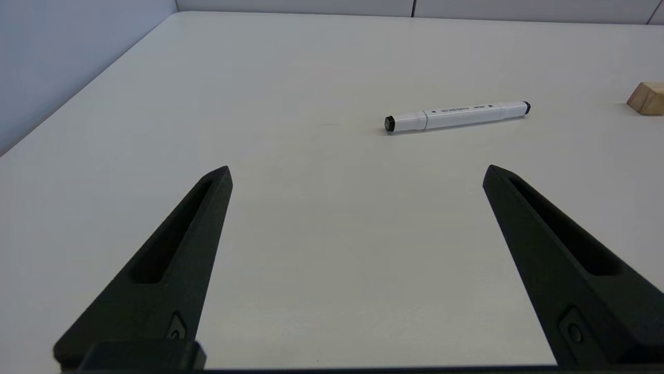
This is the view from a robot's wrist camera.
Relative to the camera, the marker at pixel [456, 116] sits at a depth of 31.3 centimeters.
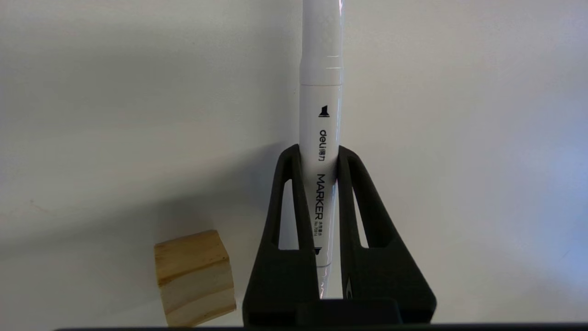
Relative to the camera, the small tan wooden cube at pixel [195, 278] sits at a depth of 10.6 centimeters.
